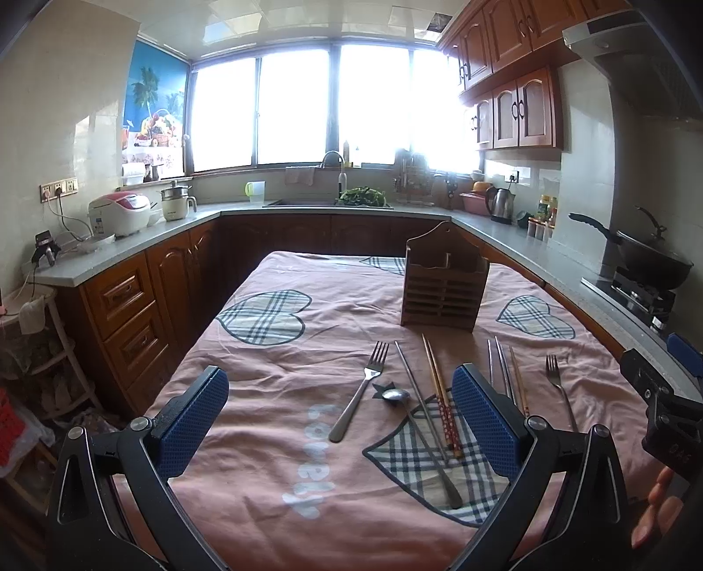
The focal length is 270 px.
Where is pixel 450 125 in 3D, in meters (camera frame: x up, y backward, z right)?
(1.382, -1.860, 0.949)

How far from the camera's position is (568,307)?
52.0 centimetres

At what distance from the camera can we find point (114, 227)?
0.900m

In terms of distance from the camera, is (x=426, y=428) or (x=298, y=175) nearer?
(x=426, y=428)

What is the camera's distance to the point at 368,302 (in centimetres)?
54.7

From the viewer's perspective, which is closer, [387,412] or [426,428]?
[426,428]

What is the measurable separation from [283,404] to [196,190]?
2.324 m

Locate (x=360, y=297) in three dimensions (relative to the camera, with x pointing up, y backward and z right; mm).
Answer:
(-19, -577, 48)

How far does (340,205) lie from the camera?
5.608 feet

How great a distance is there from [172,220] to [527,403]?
5.441ft

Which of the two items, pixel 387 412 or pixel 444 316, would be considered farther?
pixel 444 316

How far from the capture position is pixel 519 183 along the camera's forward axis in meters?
1.458

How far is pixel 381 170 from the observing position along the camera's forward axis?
1.893m

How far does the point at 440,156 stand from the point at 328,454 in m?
2.325

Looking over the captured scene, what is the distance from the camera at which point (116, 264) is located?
0.736m

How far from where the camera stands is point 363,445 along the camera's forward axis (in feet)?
0.825

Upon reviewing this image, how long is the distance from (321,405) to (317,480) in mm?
104

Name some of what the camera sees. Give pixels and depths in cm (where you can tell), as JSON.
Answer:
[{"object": "rice cooker", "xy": [118, 213], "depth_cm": 88.2}, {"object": "spoon", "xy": [421, 434], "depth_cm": 26.2}, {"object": "sink", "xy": [331, 203]}, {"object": "pink tablecloth", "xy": [273, 351], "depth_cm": 39.1}, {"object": "brown wooden utensil holder", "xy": [444, 286], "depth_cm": 43.4}]
